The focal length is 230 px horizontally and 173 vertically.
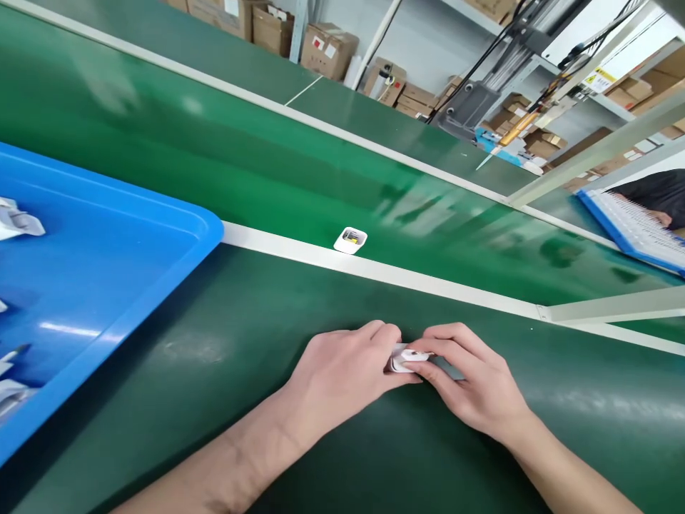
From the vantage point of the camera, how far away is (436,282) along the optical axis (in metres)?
0.364

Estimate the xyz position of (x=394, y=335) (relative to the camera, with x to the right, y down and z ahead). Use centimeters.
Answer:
(5.3, 10.3, 22.7)

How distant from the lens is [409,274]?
35.7 centimetres

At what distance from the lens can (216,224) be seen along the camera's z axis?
27.0 centimetres

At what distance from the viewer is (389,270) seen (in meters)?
0.351

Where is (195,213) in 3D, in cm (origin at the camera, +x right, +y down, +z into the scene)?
(-15.9, -6.3, 27.0)

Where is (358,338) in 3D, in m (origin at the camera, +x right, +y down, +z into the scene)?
(0.016, 0.101, 0.219)

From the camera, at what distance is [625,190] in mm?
1080

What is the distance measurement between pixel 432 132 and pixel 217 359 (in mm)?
1118

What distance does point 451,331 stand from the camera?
0.750 feet

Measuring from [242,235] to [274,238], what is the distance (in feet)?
0.129

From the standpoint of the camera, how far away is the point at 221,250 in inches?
11.88

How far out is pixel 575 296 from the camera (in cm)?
141.6

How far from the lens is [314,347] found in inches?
9.16
